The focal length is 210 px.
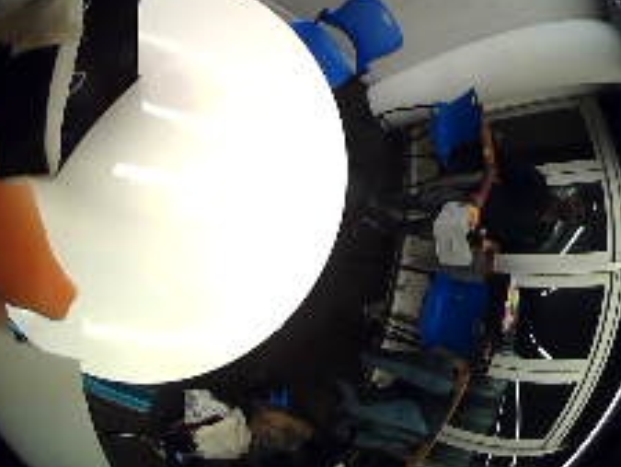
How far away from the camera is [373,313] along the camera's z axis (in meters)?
2.109

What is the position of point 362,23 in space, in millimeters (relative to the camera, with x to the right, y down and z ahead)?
(343, -1200, 799)

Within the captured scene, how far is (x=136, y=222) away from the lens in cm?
30.7

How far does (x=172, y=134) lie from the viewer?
0.332m

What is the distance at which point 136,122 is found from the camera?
281mm

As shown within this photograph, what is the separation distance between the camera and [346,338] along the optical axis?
6.070 feet

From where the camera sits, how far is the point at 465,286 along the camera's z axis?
104.3 cm

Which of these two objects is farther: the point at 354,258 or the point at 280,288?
the point at 354,258

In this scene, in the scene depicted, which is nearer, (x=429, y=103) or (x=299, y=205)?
(x=299, y=205)

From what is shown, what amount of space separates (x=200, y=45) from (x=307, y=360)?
1970 millimetres

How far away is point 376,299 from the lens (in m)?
2.119

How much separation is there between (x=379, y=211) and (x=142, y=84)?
2.111 meters

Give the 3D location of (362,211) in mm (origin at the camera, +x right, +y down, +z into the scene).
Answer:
(494, -200, 1907)

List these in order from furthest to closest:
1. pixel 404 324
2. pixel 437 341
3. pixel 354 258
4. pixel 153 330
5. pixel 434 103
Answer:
pixel 404 324 > pixel 354 258 > pixel 434 103 > pixel 437 341 > pixel 153 330

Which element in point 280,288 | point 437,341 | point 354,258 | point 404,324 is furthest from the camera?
point 404,324

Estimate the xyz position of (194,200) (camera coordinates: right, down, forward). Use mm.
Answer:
(-237, -62, 379)

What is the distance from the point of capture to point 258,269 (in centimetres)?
47.7

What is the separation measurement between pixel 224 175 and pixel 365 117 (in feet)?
6.666

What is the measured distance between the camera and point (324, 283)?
1.643 m

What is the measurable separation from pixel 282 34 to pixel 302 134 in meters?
0.355

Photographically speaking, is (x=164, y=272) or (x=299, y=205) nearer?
(x=164, y=272)

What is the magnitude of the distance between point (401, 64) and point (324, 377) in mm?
2957

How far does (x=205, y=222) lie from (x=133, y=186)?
0.162m
